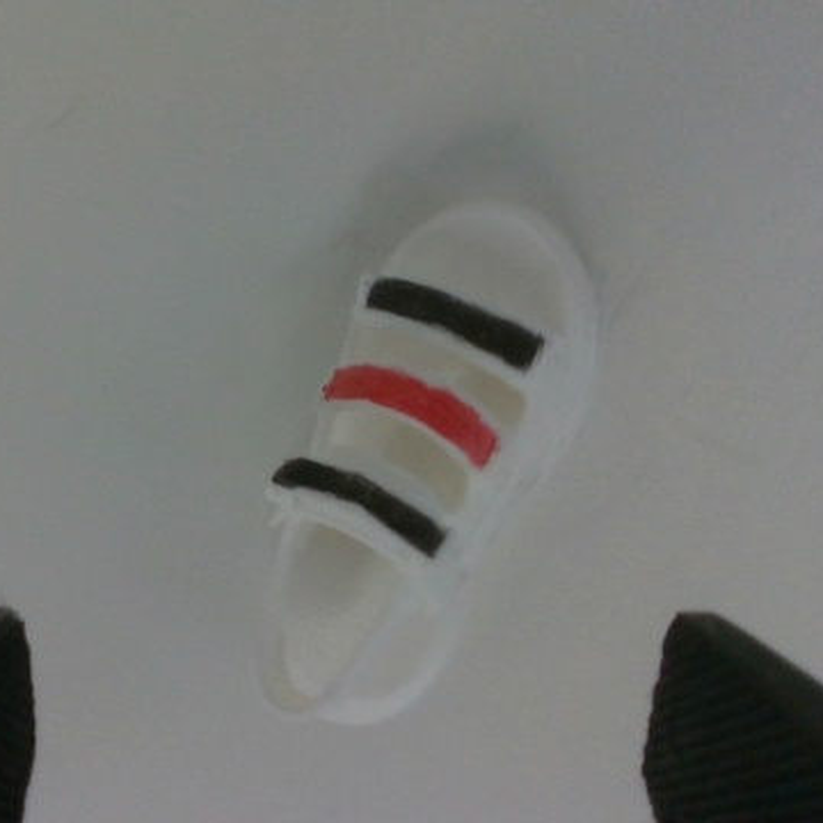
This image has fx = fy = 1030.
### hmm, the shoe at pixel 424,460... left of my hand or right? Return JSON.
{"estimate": "right"}

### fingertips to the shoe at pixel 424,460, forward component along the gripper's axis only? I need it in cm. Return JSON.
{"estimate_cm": 10.7}

